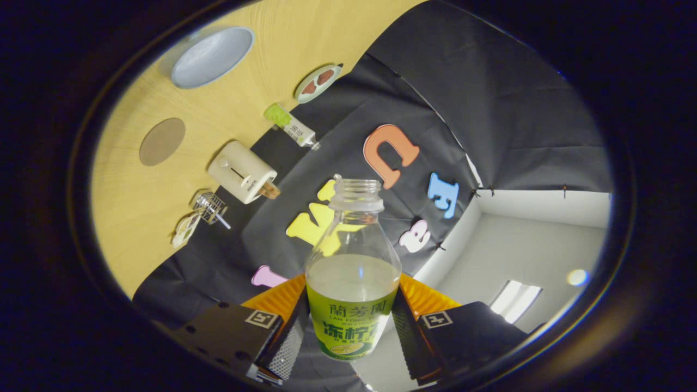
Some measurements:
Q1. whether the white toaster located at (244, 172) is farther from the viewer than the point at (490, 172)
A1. no

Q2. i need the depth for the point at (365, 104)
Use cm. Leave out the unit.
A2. 70.0

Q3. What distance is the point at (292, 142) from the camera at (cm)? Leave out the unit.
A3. 65.5

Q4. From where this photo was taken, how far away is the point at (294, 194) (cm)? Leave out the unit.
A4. 72.0

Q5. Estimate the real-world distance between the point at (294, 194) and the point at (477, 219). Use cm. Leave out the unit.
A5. 157.4

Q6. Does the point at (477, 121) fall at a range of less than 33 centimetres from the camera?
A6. no

